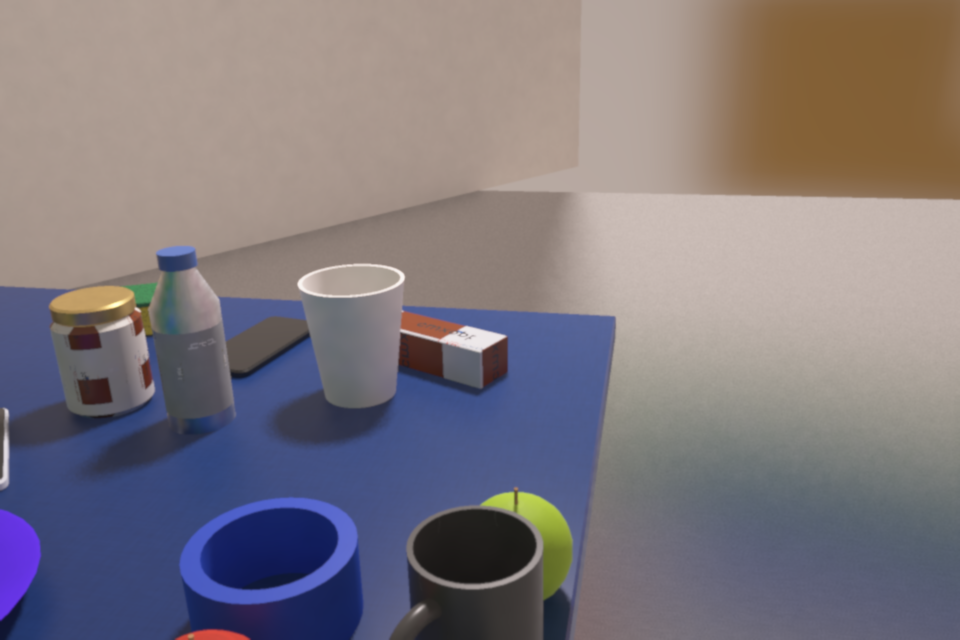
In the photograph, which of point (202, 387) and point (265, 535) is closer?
point (265, 535)

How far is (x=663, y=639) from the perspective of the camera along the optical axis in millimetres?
1457

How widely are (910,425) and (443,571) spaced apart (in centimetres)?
207.2

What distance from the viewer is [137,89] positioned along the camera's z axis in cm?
342.7

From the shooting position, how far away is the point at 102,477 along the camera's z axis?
0.629 metres

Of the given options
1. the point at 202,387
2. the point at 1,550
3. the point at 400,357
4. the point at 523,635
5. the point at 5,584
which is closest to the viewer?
the point at 523,635

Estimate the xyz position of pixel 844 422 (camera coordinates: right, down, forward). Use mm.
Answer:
(965, 271, 2186)

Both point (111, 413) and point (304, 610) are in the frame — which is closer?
point (304, 610)

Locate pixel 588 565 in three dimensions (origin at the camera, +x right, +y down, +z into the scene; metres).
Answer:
(0.217, 0.492, 1.654)

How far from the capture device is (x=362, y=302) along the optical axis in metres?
0.683

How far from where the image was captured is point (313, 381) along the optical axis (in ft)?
2.571

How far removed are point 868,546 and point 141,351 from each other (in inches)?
59.87

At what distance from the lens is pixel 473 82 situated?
4817 millimetres

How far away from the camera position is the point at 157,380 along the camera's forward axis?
2.606ft

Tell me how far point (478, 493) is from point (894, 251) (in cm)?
358.0

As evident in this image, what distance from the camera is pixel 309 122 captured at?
160.19 inches

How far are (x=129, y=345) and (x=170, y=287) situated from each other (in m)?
0.094
